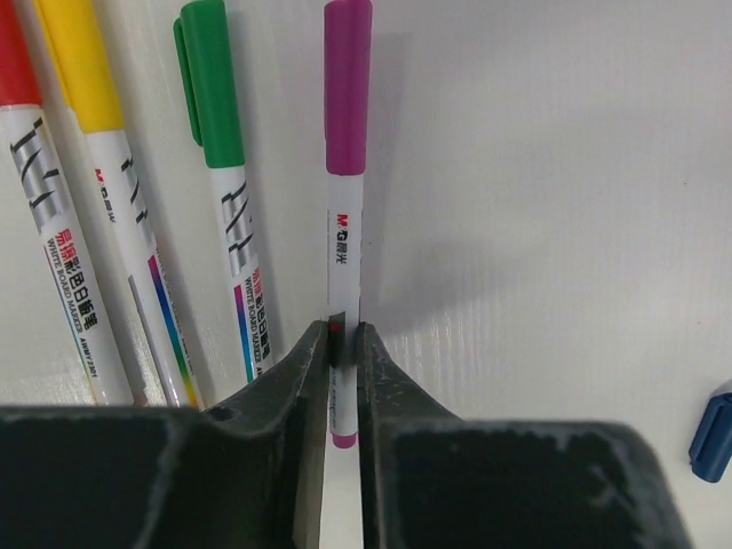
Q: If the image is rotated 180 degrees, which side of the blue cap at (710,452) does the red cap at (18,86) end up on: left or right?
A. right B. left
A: A
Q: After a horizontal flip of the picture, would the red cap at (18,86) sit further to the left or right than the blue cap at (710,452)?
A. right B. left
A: A
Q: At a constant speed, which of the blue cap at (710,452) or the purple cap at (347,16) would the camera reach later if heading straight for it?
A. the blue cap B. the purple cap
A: A
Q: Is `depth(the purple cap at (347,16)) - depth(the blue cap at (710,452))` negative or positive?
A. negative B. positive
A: A
